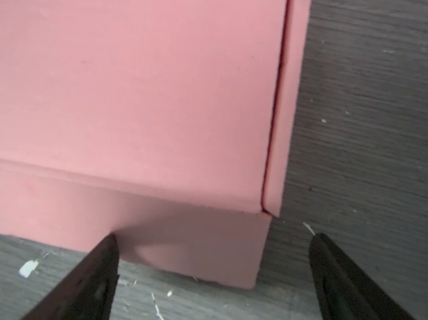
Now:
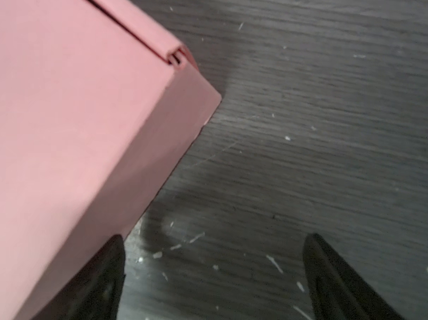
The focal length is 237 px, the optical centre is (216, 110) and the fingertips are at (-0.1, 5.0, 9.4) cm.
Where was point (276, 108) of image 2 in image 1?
[314, 94]
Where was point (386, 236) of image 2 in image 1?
[409, 207]
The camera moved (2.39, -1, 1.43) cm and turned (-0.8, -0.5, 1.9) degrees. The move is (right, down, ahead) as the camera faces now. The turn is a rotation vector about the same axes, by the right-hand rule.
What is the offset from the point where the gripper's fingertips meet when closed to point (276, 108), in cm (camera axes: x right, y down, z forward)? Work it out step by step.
Match in image 1: (314, 94)
Lens distortion: small
Without the rotation = (314, 94) rotated by (0.8, 0.5, -1.9) degrees = (316, 87)
Disparity in x = 316 - 276 = 40 px
Pixels from centre = 316 - 216 = 100 px
Depth = (focal length * move right - pixels from centre * move ahead) / disparity = (237 * 2.39 - 100 * 1.43) / 40 = (566.43 - 143) / 40 = 423.43 / 40 = 10.6 cm
Right of the camera = (x - centre x) * depth / focal length = (276 - 216) * 10.6 / 237 = 2.7 cm
Down from the camera = (y - centre y) * depth / focal length = (108 - 110) * 10.6 / 237 = -0.1 cm
From the fingertips = (right, down, depth) - fingertips = (2.7, -0.1, 10.6) - (-0.1, 5.0, 9.4) = (2.8, -5.1, 1.2) cm
Between the fingers? no
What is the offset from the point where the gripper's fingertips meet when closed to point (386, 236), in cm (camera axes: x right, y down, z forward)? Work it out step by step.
Match in image 1: (409, 207)
Lens distortion: small
Without the rotation = (409, 207) rotated by (0.8, 0.5, -1.9) degrees = (414, 197)
Disparity in y = 197 - 236 = -39 px
Pixels from centre = 197 - 110 = 87 px
Depth = (focal length * move down - pixels from centre * move ahead) / disparity = (237 * (-1) - 87 * 1.43) / (-39) = (-237 - 124.41) / (-39) = -361.41 / (-39) = 9.3 cm
Right of the camera ≈ 6.7 cm
Down from the camera ≈ 4.6 cm
From the fingertips = (right, down, depth) - fingertips = (6.7, 4.6, 9.3) - (-0.1, 5.0, 9.4) = (6.8, -0.4, -0.1) cm
Between the fingers? no
